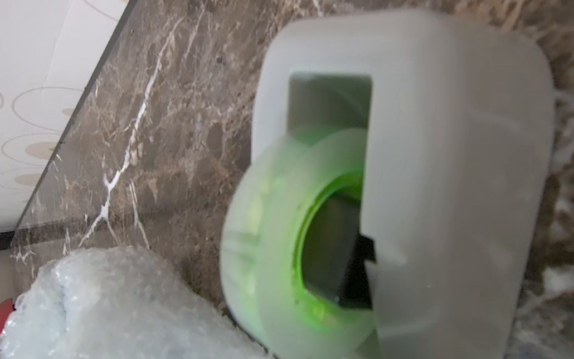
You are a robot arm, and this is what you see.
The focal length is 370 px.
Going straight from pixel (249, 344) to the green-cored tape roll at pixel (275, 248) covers 0.105 m.
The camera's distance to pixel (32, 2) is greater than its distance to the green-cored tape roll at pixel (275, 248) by 0.228 m.
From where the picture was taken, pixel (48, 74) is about 0.387 m away.
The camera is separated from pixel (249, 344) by 0.163 m.
